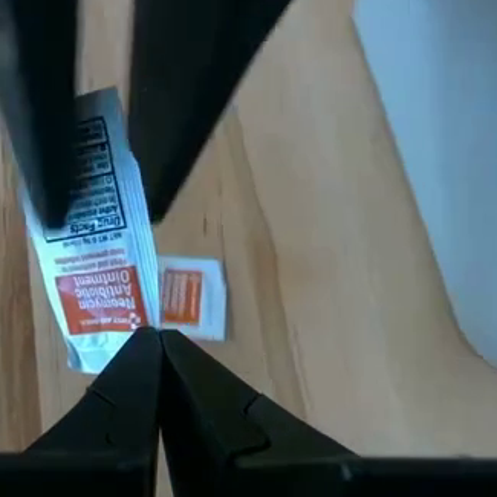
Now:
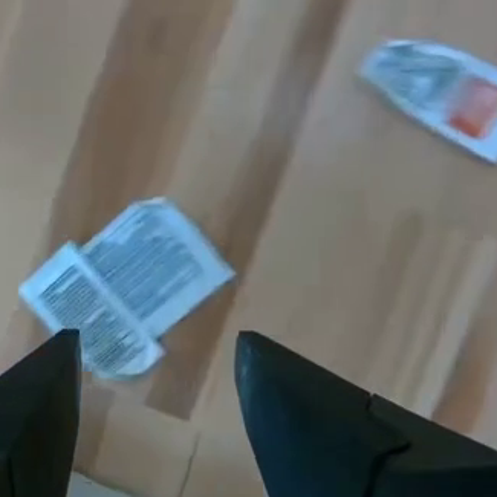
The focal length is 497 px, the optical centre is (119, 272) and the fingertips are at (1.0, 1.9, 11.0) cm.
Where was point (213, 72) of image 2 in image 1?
out of view
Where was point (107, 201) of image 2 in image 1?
out of view
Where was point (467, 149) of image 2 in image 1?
[195, 336]
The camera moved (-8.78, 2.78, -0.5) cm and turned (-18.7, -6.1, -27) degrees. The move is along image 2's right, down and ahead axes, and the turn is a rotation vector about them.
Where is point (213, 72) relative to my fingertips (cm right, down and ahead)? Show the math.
Same point in image 1: out of view, so can't triangulate
Depth ≈ 20.6 cm
Right of the camera = (x − centre x) × depth ÷ focal length = (213 − 119) × 20.6 ÷ 497 = 3.9 cm
Down from the camera = (y − centre y) × depth ÷ focal length = (72 − 272) × 20.6 ÷ 497 = -8.3 cm
From the fingertips = (right, down, depth) − fingertips = (3.9, -8.3, 20.6) − (1.0, 1.9, 11.0) = (2.9, -10.2, 9.6) cm
Between the fingers? no
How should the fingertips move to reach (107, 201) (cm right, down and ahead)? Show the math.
Same point in image 1: out of view, so can't triangulate
Depth ≈ 21.3 cm
Right of the camera = (x − centre x) × depth ÷ focal length = (107 − 119) × 21.3 ÷ 497 = -0.5 cm
Down from the camera = (y − centre y) × depth ÷ focal length = (201 − 272) × 21.3 ÷ 497 = -3.0 cm
From the fingertips = (right, down, depth) − fingertips = (-0.5, -3.0, 21.3) − (1.0, 1.9, 11.0) = (-1.5, -4.9, 10.3) cm
Between the fingers? no
